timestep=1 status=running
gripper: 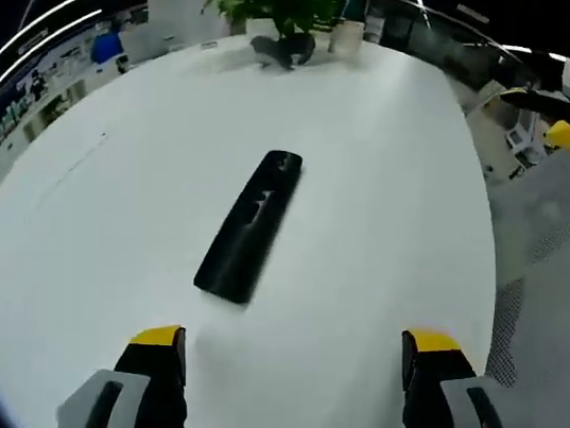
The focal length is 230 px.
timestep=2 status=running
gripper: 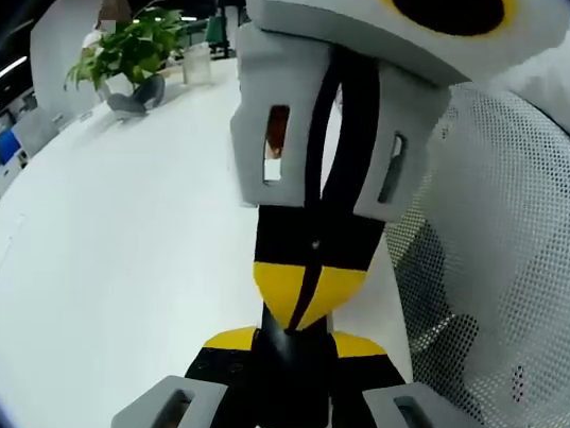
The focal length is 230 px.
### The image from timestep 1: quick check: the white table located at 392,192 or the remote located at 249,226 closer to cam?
The remote is closer.

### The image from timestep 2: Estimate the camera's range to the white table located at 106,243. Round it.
Somewhere near 7 in.

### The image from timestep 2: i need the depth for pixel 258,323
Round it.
It's roughly 5 in from the lens.

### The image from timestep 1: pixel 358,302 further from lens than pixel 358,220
No.

